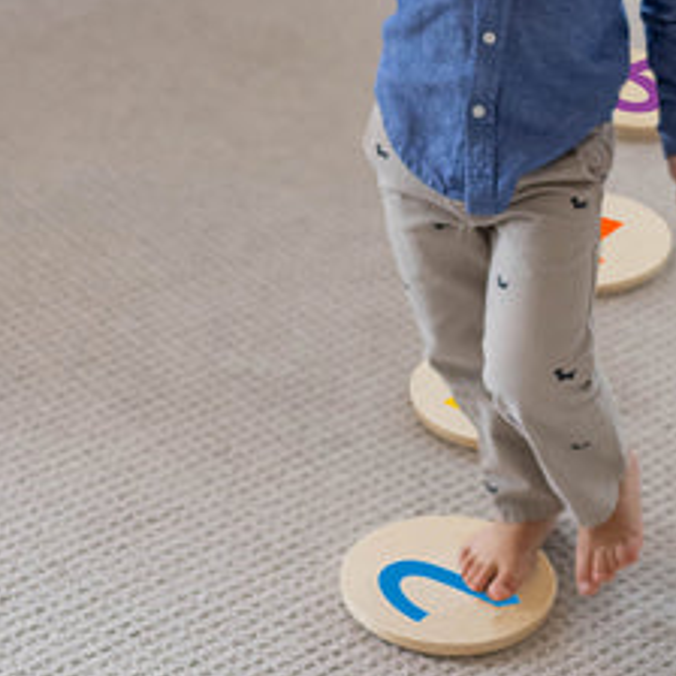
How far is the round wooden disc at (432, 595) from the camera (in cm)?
141.3
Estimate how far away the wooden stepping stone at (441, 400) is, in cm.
158.5
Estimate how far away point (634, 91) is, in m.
2.002
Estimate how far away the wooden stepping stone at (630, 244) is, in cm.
181.3
